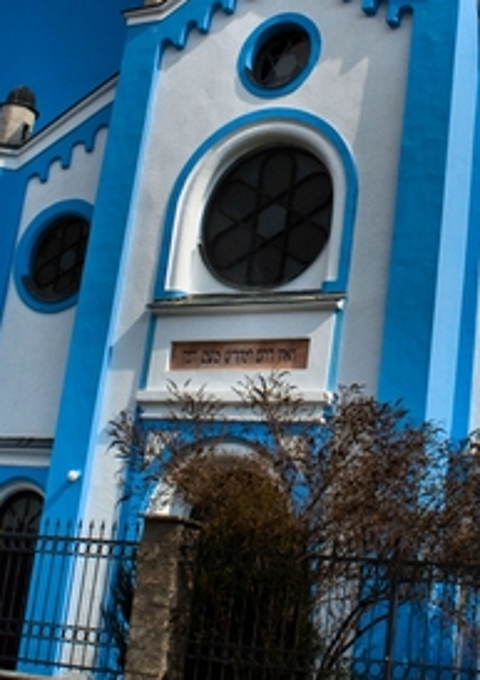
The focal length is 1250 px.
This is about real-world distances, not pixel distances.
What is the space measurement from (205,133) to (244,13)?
72.3 inches

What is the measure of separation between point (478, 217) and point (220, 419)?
4.04m

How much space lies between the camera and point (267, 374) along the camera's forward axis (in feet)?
50.4

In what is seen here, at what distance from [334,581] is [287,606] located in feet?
1.68

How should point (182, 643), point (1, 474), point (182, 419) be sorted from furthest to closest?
point (1, 474) > point (182, 419) > point (182, 643)

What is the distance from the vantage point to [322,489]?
11901mm

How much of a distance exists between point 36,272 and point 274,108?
4.86 meters

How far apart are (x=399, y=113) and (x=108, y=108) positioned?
5294mm

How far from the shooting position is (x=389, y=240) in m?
15.0

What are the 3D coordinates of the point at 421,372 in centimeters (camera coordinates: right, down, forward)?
(207, 37, 1419)

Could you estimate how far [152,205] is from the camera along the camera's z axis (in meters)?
17.2

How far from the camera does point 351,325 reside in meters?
15.0

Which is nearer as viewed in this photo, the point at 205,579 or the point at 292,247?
the point at 205,579

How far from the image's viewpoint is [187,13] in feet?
58.5

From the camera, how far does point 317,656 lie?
37.3ft

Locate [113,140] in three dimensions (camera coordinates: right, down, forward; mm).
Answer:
(-1825, -2858, 17832)

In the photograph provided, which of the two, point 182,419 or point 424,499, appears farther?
point 182,419

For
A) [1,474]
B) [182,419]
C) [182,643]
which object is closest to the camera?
[182,643]

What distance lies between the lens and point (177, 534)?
11176 millimetres

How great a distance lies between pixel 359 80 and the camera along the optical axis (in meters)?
16.0

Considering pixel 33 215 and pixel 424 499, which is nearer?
pixel 424 499

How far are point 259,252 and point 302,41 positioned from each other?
120 inches

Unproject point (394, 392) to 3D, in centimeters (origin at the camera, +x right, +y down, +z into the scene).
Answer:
(177, 60, 1430)
